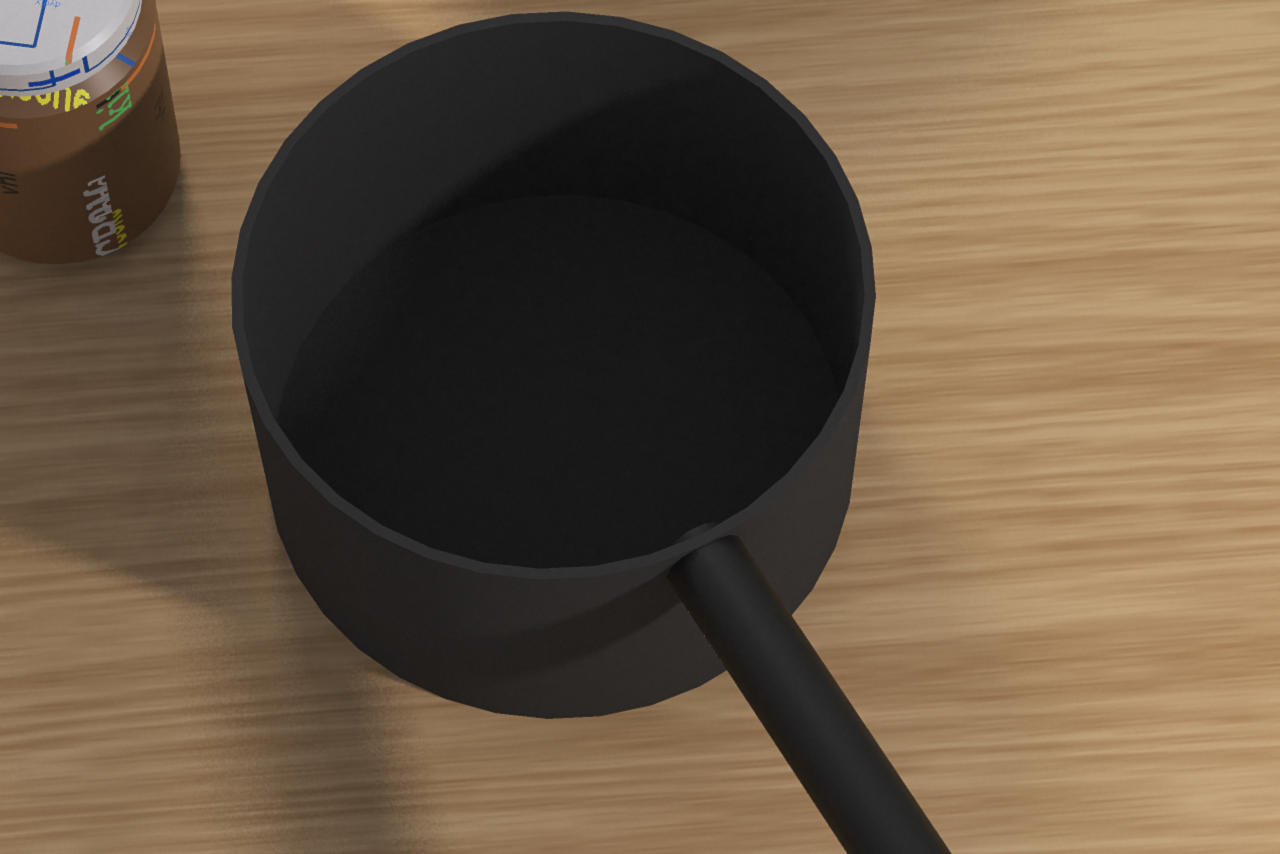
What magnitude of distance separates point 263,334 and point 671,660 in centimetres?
14.3

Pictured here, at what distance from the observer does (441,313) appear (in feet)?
4.738

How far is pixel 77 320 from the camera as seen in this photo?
57.03 inches

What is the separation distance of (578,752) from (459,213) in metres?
0.169

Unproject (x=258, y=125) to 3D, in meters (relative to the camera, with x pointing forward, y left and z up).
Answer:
(1.477, 0.110, 0.087)

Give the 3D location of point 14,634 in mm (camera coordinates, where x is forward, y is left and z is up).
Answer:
(1404, 172, -57)

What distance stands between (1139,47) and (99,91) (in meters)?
0.311

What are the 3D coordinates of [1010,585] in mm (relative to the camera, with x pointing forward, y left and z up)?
(1409, -102, -44)

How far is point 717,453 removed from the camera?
1.424 metres

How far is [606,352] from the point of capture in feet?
4.719

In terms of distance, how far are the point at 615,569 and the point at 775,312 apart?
0.523 ft

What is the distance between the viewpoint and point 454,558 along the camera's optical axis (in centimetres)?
130.9

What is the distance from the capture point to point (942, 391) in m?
1.437

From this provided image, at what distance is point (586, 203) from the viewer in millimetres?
1460

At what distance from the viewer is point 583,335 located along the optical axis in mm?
1441

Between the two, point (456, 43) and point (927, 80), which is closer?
point (456, 43)

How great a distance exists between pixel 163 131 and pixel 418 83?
0.084 metres

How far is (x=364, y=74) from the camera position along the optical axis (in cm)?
137.4

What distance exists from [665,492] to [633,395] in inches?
1.24
